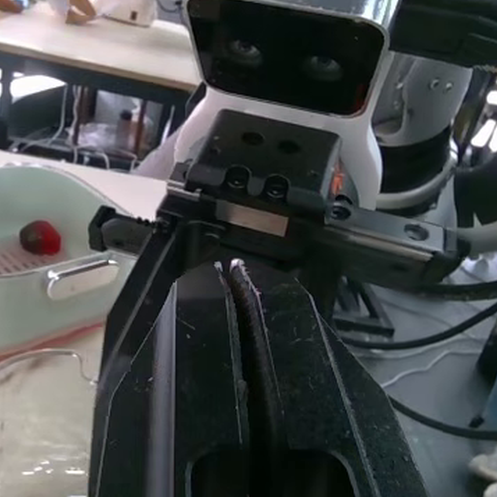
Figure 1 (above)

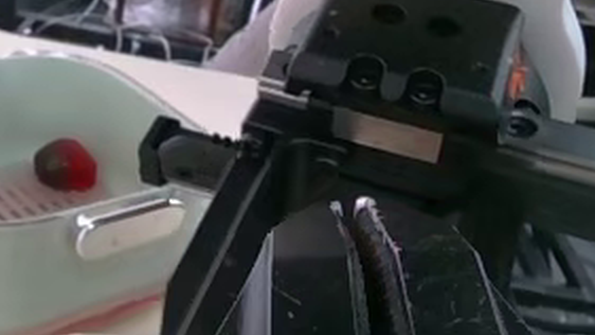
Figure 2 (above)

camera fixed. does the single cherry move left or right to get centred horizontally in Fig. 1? Right.
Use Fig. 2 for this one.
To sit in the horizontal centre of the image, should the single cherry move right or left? Right.
